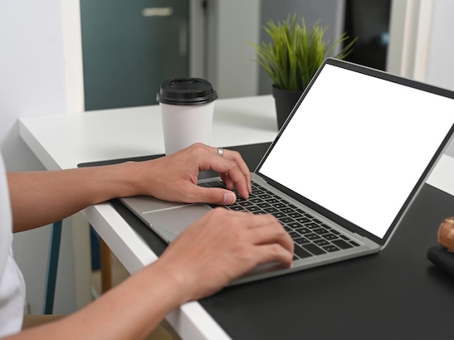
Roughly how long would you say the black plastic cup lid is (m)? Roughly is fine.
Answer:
0.1 meters.
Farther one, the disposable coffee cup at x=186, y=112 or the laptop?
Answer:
The disposable coffee cup.
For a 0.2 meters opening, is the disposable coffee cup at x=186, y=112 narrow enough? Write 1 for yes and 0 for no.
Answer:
1
